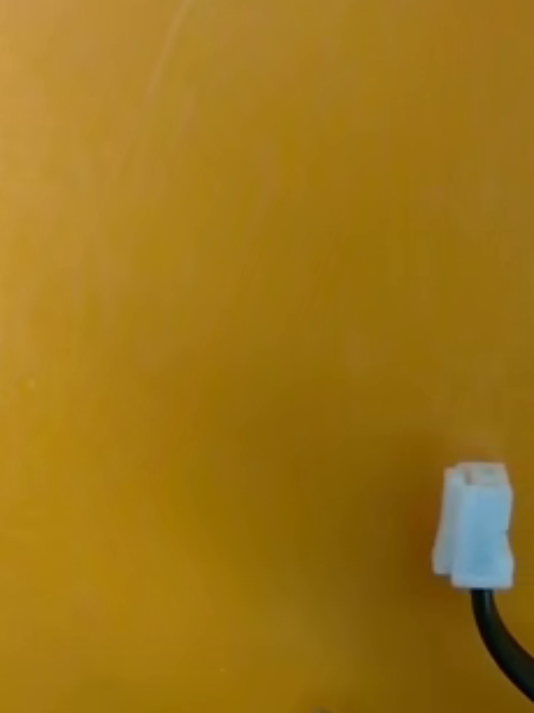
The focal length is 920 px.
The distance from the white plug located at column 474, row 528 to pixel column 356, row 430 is 11mm.
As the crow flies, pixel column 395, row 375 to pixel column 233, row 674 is 33mm.
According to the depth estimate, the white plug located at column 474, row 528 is 66mm from the camera.
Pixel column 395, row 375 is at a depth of 67mm.
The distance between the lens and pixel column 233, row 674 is 80mm.
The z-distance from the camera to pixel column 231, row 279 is 64mm.
